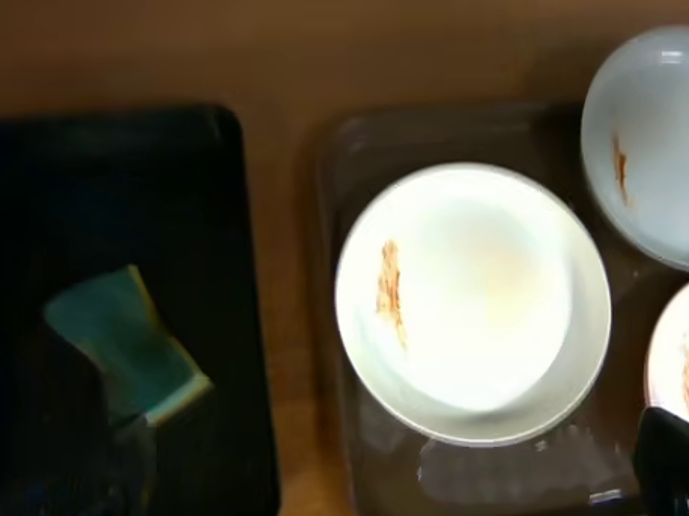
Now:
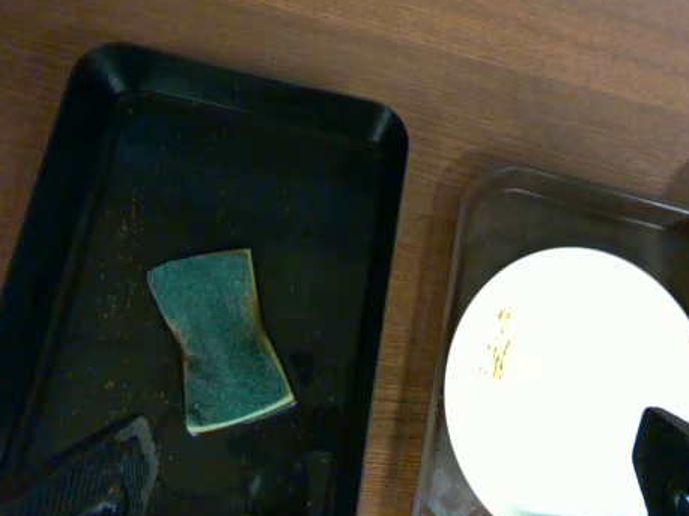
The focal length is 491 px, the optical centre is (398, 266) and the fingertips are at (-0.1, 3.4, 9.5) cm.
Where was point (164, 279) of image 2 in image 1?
[60, 309]
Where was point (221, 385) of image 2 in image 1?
[132, 386]
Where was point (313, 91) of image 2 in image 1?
[148, 113]
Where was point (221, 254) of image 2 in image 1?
[108, 276]
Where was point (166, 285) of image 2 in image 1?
[63, 314]
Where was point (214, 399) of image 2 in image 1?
[131, 400]
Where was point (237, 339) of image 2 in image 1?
[135, 343]
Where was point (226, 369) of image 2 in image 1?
[132, 371]
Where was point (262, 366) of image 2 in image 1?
[166, 360]
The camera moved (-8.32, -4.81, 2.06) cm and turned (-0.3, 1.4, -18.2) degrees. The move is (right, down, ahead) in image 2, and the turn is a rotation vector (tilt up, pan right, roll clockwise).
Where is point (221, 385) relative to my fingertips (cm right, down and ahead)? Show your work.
Match in image 1: (132, 386)
Lens distortion: small
Corrected for the turn = (132, 386) rotated by (0.3, -1.4, 18.2) degrees = (92, 293)
Parallax in x = 92 - 221 = -129 px
Pixels from centre = 92 - 398 = -306 px
Depth = (focal length × move right - pixels from centre × move ahead) / parallax = (491 × (-8.32) - (-306) × 2.06) / (-129) = (-4085.12 - (-630.36)) / (-129) = -3454.76 / (-129) = 26.8 cm
Right of the camera = (x - centre x) × depth / focal length = (221 - 398) × 26.8 / 491 = -9.7 cm
Down from the camera = (y - centre y) × depth / focal length = (385 - 266) × 26.8 / 491 = 6.5 cm
From the fingertips = (right, down, depth) - fingertips = (-9.7, 6.5, 26.8) - (-0.1, 3.4, 9.5) = (-9.6, 3.1, 17.3) cm
Between the fingers? no
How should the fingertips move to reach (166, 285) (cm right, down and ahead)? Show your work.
Match in image 1: (63, 314)
Lens distortion: small
Corrected for the turn = (63, 314) rotated by (0.3, -1.4, 18.2) degrees = (47, 201)
Parallax in x = 47 - 166 = -119 px
Pixels from centre = 47 - 398 = -351 px
Depth = (focal length × move right - pixels from centre × move ahead) / parallax = (491 × (-8.32) - (-351) × 2.06) / (-119) = (-4085.12 - (-723.06)) / (-119) = -3362.06 / (-119) = 28.3 cm
Right of the camera = (x - centre x) × depth / focal length = (166 - 398) × 28.3 / 491 = -13.4 cm
Down from the camera = (y - centre y) × depth / focal length = (285 - 266) × 28.3 / 491 = 1.1 cm
From the fingertips = (right, down, depth) - fingertips = (-13.4, 1.1, 28.3) - (-0.1, 3.4, 9.5) = (-13.3, -2.3, 18.8) cm
Between the fingers? no
